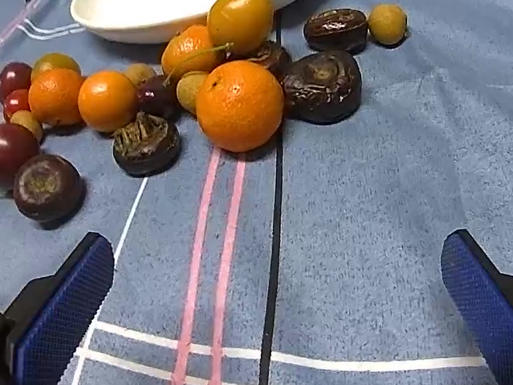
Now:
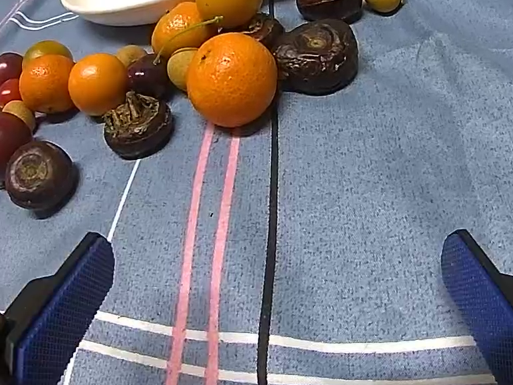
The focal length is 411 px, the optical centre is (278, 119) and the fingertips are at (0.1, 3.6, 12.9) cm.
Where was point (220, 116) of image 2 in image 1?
[228, 141]
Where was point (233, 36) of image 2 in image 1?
[243, 64]
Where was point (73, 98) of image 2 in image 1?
[82, 114]
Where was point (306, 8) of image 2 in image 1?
[313, 38]
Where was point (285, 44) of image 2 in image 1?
[292, 73]
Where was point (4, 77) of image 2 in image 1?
[13, 87]
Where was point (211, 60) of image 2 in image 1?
[222, 87]
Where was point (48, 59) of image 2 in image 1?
[58, 73]
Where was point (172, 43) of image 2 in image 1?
[182, 66]
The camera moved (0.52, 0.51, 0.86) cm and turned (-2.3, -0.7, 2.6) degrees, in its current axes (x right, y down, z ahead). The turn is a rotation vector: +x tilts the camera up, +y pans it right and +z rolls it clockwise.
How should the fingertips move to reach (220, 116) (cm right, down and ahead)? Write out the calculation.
In image 1: (228, 141)
Lens distortion: small
With the camera's turn undone = (228, 141) rotated by (2.3, 0.7, -2.6) degrees = (234, 127)
Shift in x = 234 - 220 = 14 px
Pixels from centre = 234 - 278 = -44 px
Depth = (focal length * move right - pixels from centre * move ahead) / shift = (411 * 0.52 - (-44) * 0.86) / 14 = (213.72 - (-37.84)) / 14 = 251.56 / 14 = 18.0 cm
Right of the camera = (x - centre x) * depth / focal length = (220 - 278) * 18.0 / 411 = -2.5 cm
Down from the camera = (y - centre y) * depth / focal length = (116 - 119) * 18.0 / 411 = -0.1 cm
From the fingertips = (right, down, depth) - fingertips = (-2.5, -0.1, 18.0) - (0.1, 3.6, 12.9) = (-2.6, -3.7, 5.1) cm
If I closed now, would that point be between the fingertips? no
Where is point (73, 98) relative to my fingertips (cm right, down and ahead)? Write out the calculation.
In image 1: (82, 114)
Lens distortion: too large to triangulate
Depth ≈ 21.7 cm
Right of the camera ≈ -11.9 cm
Down from the camera ≈ -1.2 cm
From the fingertips = (right, down, depth) - fingertips = (-11.9, -1.2, 21.7) - (0.1, 3.6, 12.9) = (-12.0, -4.8, 8.8) cm
If I closed now, would that point be between the fingertips? no
